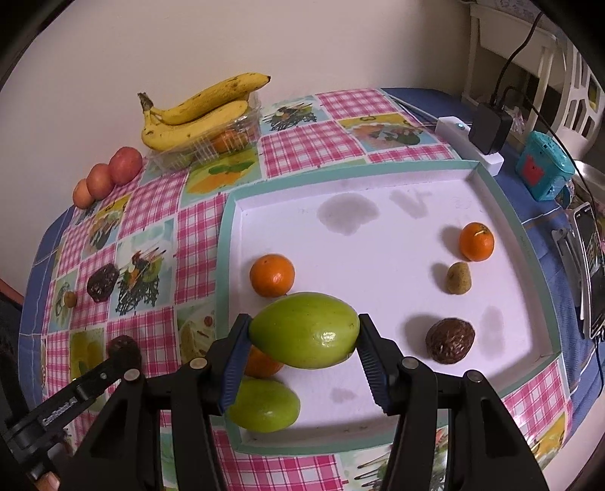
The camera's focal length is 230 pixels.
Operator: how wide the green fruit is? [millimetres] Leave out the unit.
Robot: 48
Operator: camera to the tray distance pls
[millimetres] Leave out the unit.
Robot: 190
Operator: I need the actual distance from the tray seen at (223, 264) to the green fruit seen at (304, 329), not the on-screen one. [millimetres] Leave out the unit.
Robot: 121
